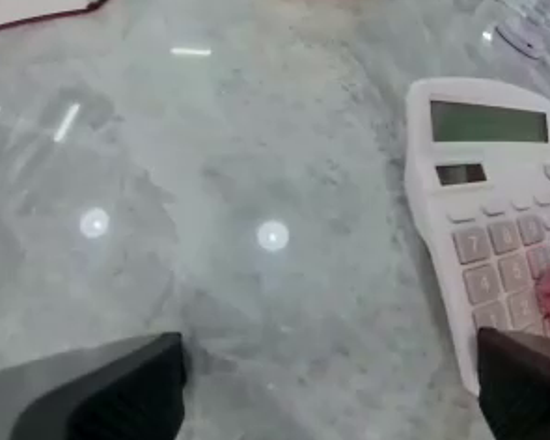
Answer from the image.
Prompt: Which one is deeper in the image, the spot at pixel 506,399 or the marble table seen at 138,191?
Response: The marble table seen at 138,191 is the farther one.

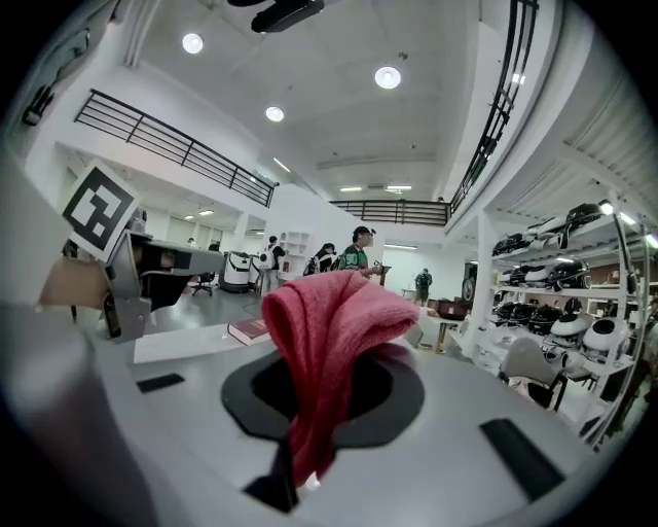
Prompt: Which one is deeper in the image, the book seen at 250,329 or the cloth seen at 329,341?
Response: The book is the farther one.

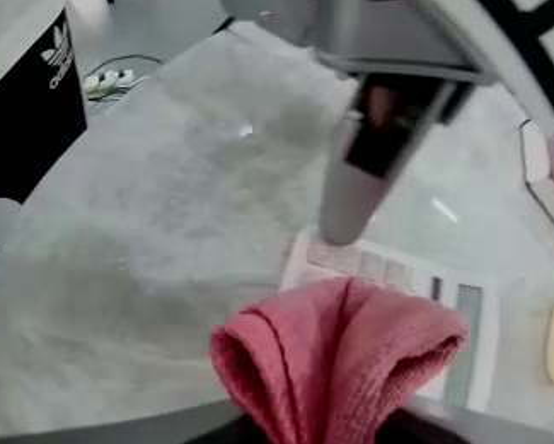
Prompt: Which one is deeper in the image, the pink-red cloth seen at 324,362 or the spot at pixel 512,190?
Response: The spot at pixel 512,190 is the farther one.

